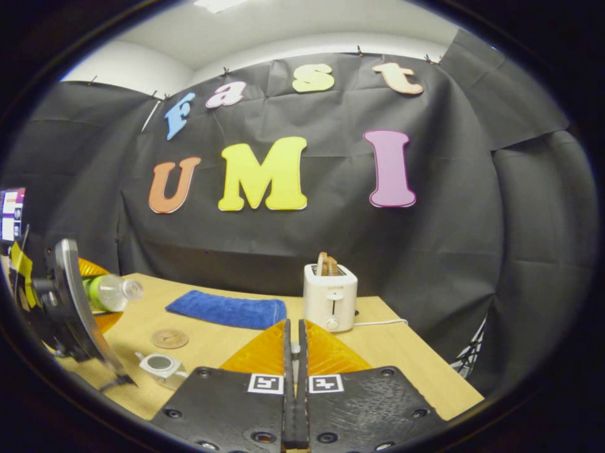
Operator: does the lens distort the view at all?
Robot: yes, strong fisheye with dark corners
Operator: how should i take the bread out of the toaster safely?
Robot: let it cool, then lift it gently by the top
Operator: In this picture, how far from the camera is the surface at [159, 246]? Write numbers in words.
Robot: seventy-seven centimetres
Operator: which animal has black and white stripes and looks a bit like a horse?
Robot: a zebra
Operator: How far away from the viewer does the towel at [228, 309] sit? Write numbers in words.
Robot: fifty-three centimetres
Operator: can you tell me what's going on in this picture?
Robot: a fisheye view shows a black gripper with orange fingers facing a wooden table with a white toaster, a blue cloth and a few small items, in front of a black curtain with colourful letters on it.
